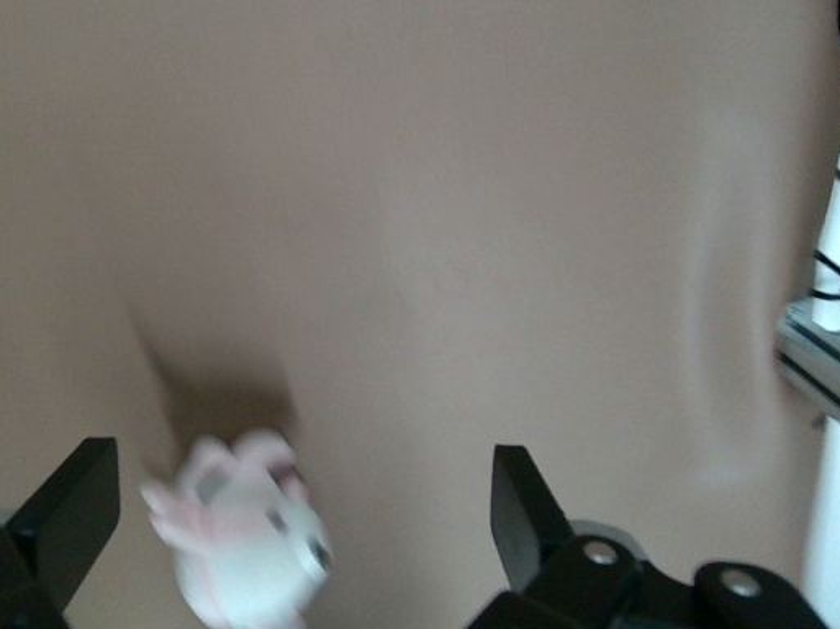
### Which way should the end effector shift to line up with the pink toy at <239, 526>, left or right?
Hmm, left.

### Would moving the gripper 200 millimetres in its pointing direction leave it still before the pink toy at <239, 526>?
yep

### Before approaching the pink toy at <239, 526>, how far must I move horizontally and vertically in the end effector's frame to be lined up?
It's 70 millimetres to the left and 178 millimetres down.

